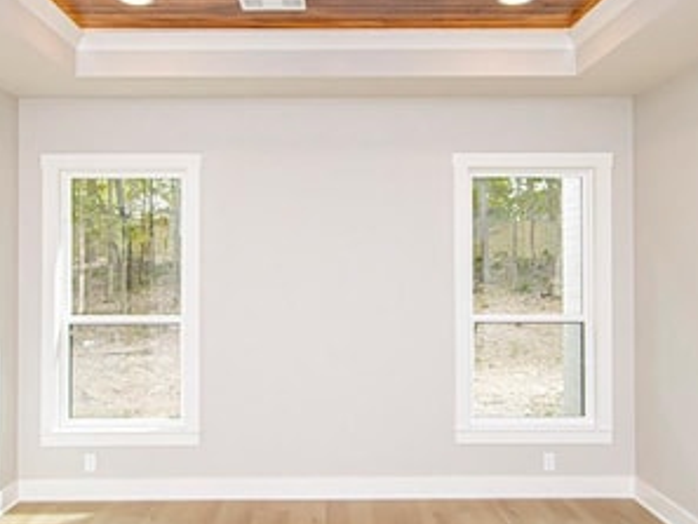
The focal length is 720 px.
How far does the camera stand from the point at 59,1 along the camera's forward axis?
3.62 metres

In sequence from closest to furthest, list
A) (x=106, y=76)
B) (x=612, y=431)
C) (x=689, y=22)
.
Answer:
(x=689, y=22)
(x=106, y=76)
(x=612, y=431)

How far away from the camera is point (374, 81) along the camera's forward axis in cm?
423

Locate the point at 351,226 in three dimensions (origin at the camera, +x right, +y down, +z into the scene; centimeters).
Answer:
(1, -23, 474)

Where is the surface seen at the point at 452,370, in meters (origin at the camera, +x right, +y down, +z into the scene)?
(0.67, 0.71, 4.77)

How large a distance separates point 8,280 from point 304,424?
2112 millimetres

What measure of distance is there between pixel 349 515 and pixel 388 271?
1546 mm

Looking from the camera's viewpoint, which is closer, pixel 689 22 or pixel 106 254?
pixel 689 22

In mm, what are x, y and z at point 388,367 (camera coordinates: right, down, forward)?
(253, 693, 4746)

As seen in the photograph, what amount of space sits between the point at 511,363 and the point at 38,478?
3194 mm

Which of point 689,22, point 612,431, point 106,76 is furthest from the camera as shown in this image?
point 612,431

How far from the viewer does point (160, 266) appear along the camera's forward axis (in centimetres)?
476

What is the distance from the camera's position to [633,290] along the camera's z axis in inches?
189

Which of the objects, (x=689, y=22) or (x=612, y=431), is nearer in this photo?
(x=689, y=22)

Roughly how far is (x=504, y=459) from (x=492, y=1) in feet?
9.34

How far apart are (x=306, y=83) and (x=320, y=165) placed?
612 millimetres

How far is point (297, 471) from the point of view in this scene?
185 inches

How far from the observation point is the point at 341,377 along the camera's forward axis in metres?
4.73

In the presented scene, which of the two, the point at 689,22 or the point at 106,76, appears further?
the point at 106,76

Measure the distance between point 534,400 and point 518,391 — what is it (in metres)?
0.13

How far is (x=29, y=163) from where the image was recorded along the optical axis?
4625 millimetres

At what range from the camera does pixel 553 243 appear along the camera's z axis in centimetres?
492

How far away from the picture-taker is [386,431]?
4733mm
